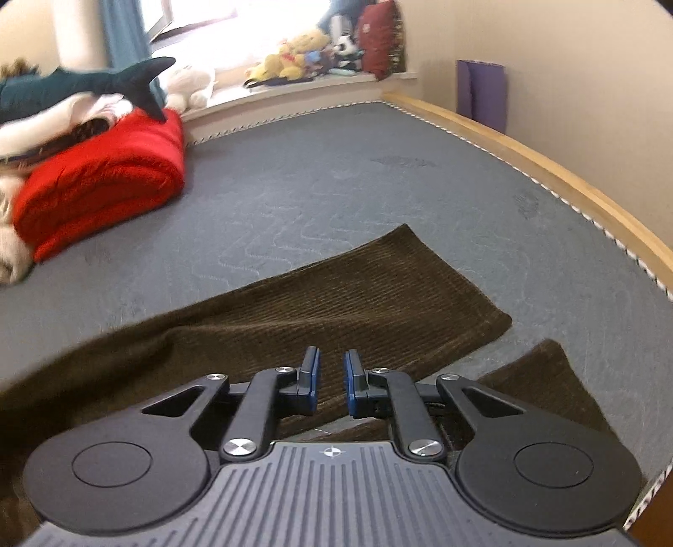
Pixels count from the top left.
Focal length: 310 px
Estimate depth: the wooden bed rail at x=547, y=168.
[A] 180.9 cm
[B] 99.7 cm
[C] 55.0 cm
C
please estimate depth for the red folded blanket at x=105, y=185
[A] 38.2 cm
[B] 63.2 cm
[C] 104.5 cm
B
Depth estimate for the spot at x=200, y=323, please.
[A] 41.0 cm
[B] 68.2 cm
A
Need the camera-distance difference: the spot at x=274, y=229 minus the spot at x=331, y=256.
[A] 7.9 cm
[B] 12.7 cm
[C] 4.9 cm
A
